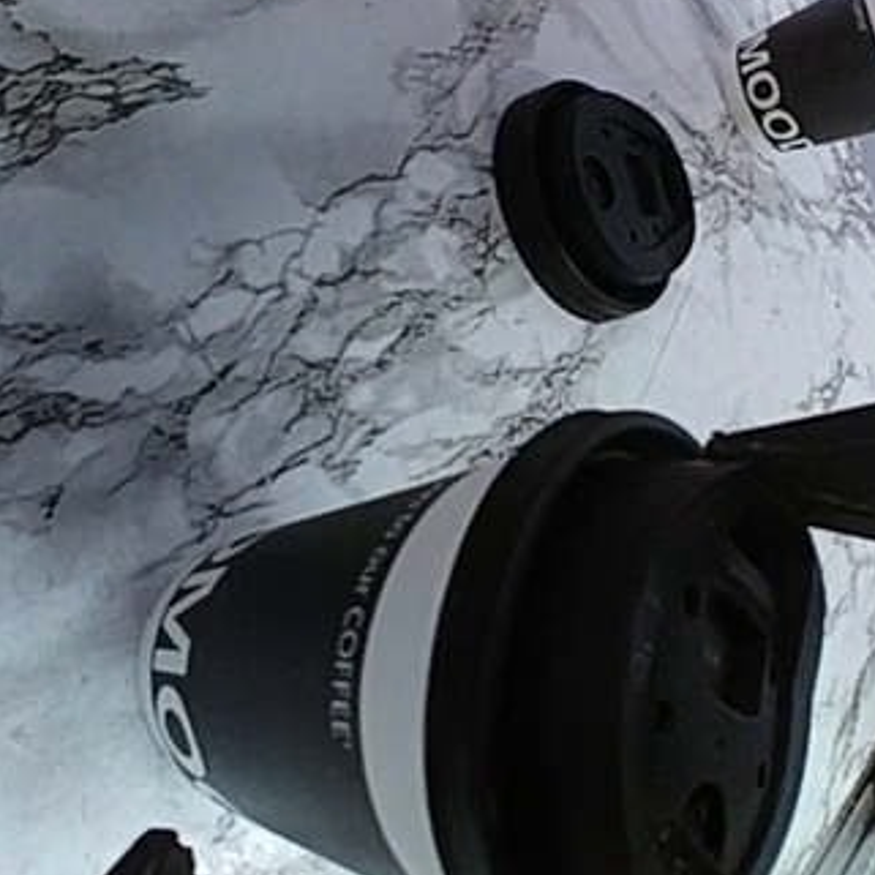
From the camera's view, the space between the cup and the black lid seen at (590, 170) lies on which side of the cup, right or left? left
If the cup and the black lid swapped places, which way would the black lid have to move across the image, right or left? right
